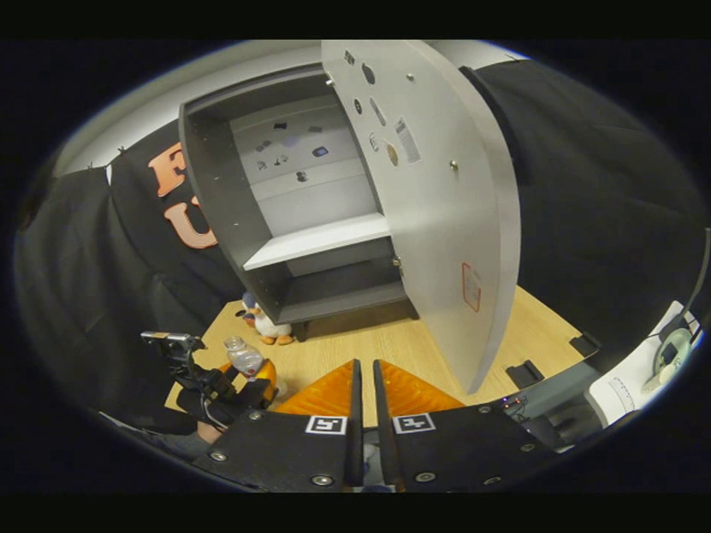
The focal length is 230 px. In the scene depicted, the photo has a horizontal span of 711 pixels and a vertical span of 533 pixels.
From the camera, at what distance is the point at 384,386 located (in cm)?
10.3

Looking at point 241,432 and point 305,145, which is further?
point 305,145

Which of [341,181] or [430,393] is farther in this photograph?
[341,181]

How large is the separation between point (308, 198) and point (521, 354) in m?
0.873

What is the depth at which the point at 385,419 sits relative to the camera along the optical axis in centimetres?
6.8

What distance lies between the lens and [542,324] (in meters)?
0.436

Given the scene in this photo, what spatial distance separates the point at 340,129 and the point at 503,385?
3.249 ft

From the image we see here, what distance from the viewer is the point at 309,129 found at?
630 millimetres

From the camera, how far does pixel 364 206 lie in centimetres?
83.0

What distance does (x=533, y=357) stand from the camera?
1.180 feet

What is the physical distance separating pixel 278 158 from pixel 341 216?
0.358m

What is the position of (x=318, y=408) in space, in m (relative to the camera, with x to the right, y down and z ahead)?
(-0.017, 0.072, 0.081)

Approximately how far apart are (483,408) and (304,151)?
84.9 cm

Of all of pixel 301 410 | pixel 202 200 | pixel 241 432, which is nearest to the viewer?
pixel 241 432

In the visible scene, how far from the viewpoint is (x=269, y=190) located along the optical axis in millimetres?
724

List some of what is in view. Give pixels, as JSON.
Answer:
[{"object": "bottle", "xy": [246, 357]}]

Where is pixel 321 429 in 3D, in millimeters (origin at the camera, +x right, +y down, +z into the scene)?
(-13, 65, 58)

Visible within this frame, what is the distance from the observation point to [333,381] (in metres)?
0.110
